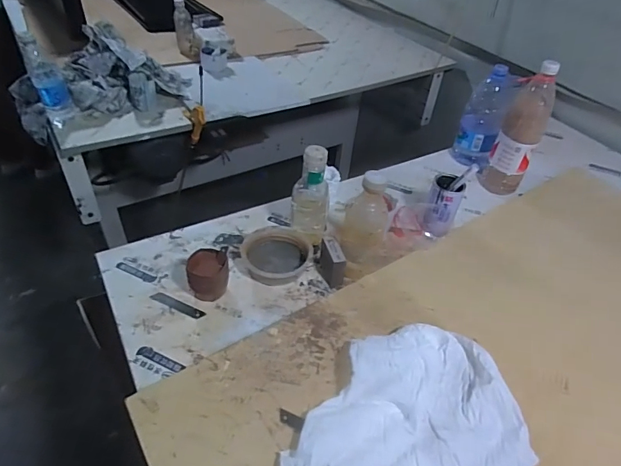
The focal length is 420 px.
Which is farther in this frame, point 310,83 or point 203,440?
point 310,83

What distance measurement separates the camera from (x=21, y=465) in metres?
1.41

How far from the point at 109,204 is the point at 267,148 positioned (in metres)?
0.71

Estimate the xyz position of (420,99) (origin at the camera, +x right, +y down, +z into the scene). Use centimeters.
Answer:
(48.4, -58.8, 183.6)

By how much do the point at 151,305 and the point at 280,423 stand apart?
29.7cm

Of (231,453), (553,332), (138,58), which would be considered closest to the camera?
(231,453)

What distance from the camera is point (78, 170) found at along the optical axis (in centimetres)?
107.0

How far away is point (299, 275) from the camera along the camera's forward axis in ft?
2.58

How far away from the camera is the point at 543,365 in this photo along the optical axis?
0.66m

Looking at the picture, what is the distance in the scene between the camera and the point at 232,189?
2227 mm

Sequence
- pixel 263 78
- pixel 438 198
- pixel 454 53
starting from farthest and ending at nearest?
pixel 454 53 > pixel 263 78 > pixel 438 198

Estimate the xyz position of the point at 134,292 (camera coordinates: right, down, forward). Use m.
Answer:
(-0.301, 0.101, 0.731)

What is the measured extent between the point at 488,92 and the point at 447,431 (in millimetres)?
793

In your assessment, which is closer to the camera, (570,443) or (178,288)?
(570,443)

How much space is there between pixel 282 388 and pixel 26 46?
3.056 ft

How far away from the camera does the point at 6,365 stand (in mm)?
1504

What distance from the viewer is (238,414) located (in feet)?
1.92

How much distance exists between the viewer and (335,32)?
6.006 ft

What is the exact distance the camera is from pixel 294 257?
2.674 feet

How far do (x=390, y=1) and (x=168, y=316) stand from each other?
172.8cm

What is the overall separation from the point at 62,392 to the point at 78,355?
0.423ft

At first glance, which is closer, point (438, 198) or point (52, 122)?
point (438, 198)

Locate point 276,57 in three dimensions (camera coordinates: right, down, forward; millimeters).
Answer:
(-126, -648, 1541)
